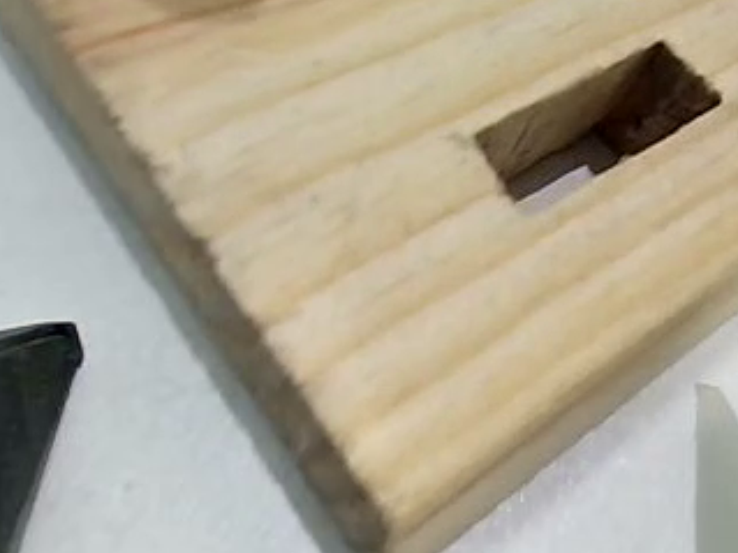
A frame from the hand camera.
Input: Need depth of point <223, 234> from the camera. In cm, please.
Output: 8.9 cm.
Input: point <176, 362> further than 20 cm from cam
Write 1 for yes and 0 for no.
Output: 0
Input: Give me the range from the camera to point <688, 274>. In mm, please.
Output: 91 mm.
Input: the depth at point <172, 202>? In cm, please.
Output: 9.1 cm.
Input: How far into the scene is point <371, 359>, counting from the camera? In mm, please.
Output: 81 mm.
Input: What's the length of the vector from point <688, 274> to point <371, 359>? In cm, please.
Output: 4.5 cm.
